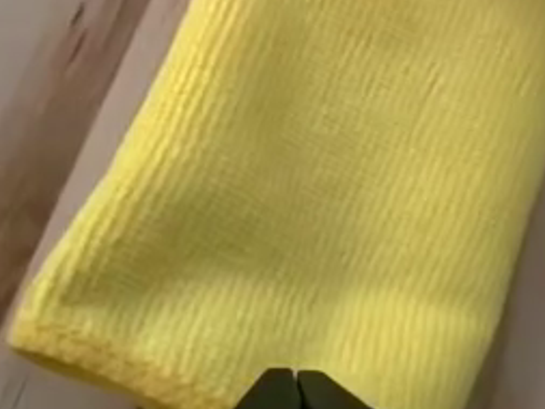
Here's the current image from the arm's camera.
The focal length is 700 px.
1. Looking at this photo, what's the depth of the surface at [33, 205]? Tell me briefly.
From where the picture was taken, the surface at [33, 205] is about 13.0 cm away.
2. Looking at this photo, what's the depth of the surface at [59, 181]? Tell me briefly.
From where the picture was taken, the surface at [59, 181] is about 13.2 cm away.
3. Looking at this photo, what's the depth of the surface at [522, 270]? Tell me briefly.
From where the picture was taken, the surface at [522, 270] is about 15.2 cm away.
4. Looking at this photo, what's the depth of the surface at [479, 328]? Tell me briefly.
From where the picture was taken, the surface at [479, 328] is about 13.0 cm away.
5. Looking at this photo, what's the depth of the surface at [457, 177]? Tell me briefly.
From where the picture was taken, the surface at [457, 177] is about 13.9 cm away.
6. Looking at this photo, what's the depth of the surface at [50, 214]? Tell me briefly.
From where the picture was taken, the surface at [50, 214] is about 13.0 cm away.
